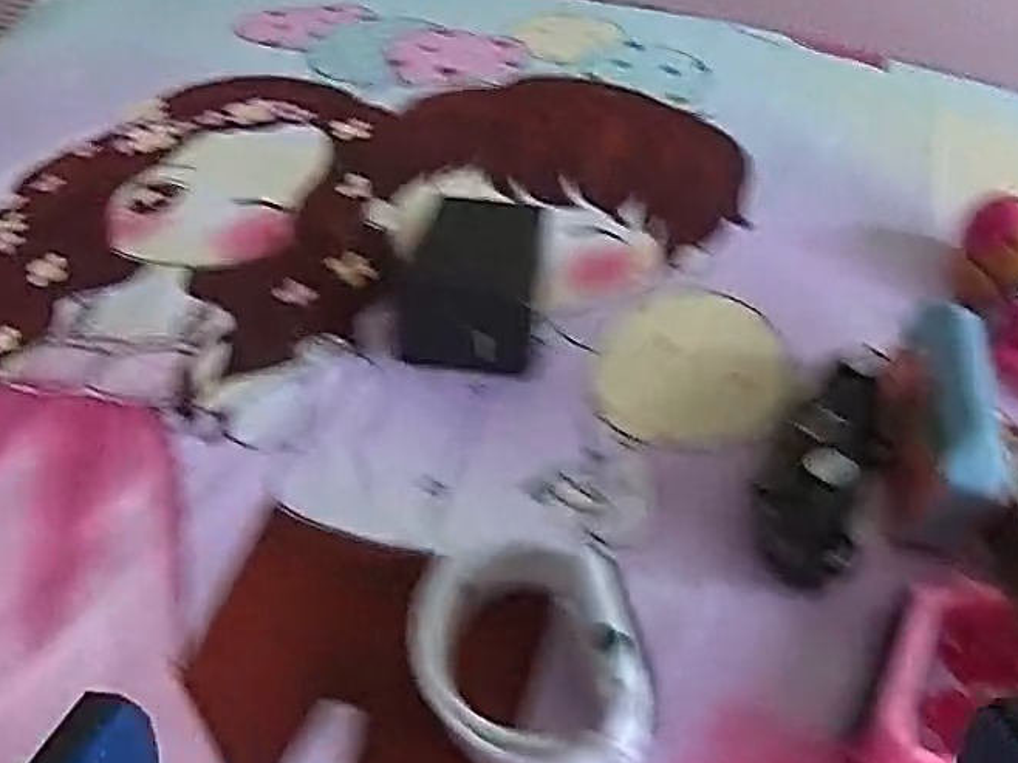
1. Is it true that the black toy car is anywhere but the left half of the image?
yes
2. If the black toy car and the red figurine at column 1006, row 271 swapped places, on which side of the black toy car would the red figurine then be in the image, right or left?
left
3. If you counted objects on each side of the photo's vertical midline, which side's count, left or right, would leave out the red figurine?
left
